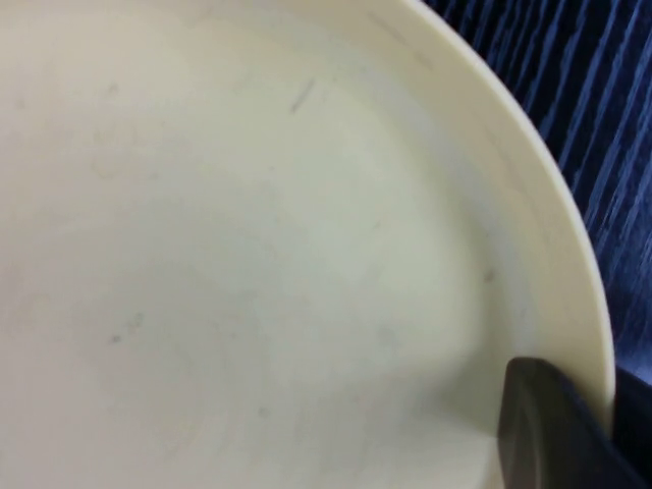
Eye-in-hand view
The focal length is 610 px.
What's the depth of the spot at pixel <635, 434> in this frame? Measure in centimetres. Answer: 9.0 centimetres
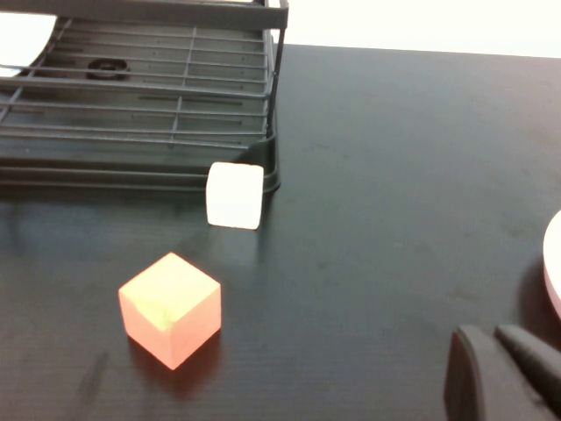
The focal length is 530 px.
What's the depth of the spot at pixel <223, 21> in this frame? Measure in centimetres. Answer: 33.0 centimetres
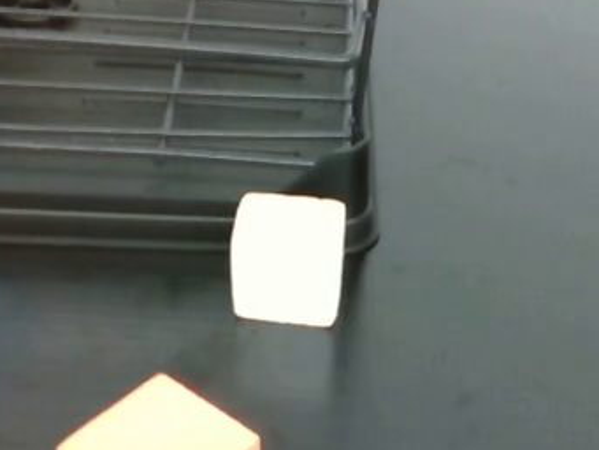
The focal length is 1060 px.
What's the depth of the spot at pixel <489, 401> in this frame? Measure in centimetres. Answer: 33.6 centimetres
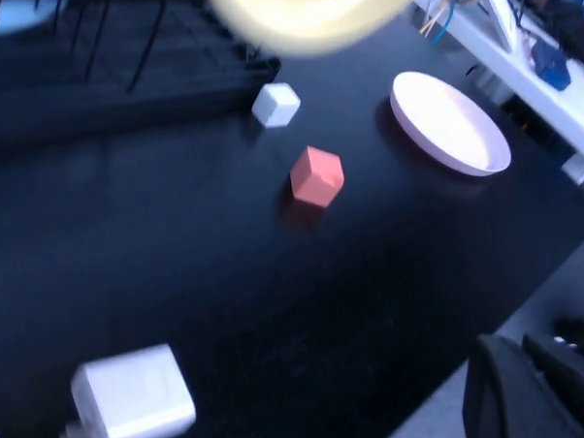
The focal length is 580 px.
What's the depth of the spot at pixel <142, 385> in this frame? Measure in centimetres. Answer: 32.0 centimetres
